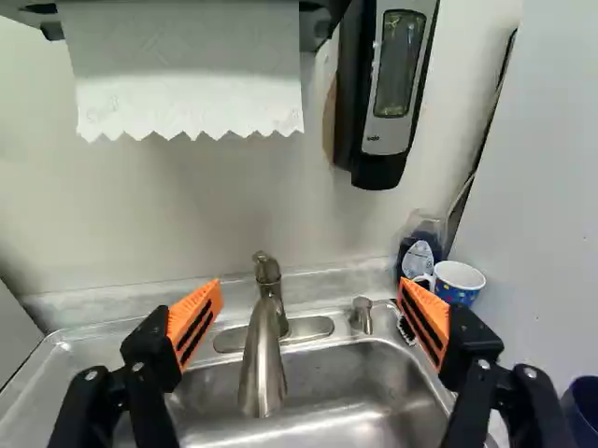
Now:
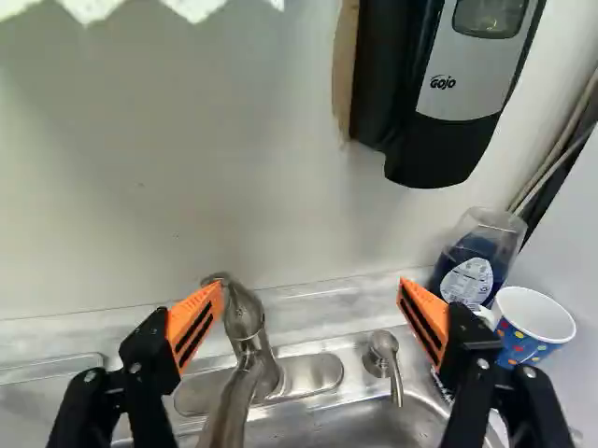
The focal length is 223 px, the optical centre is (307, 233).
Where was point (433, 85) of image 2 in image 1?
[368, 139]
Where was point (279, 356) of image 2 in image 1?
[288, 317]
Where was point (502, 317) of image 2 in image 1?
[437, 278]
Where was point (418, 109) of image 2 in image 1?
[362, 150]
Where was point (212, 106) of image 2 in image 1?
[256, 147]
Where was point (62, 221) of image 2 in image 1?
[156, 212]
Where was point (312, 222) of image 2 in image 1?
[311, 218]
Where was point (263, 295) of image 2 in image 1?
hidden
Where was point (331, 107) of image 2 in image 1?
[322, 147]
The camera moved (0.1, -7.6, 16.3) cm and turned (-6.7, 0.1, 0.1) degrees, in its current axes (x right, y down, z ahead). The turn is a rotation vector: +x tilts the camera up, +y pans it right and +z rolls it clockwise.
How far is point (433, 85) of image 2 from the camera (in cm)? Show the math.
Match in image 1: (368, 139)
Lens distortion: small
Without the rotation = (368, 139) rotated by (6.7, -0.1, -0.1) degrees = (371, 106)
Shift in x = 371 − 433 = -62 px
Pixels from centre = 371 − 307 = 64 px
Depth = (focal length × move right − pixels from centre × move ahead) ÷ shift = (223 × 0.1 − 64 × 16.3) ÷ (-62) = (22.3 − 1043.2) ÷ (-62) = -1020.9 ÷ (-62) = 16.5 cm
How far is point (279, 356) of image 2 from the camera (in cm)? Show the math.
Match in image 1: (288, 317)
Lens distortion: small
Without the rotation = (288, 317) rotated by (6.7, -0.1, -0.1) degrees = (288, 288)
Shift in y = 288 − 356 = -68 px
Pixels from centre = 288 − 233 = 55 px
Depth = (focal length × move down − pixels from centre × move ahead) ÷ shift = (223 × (-7.6) − 55 × 16.3) ÷ (-68) = (-1694.8 − 896.5) ÷ (-68) = -2591.3 ÷ (-68) = 38.1 cm
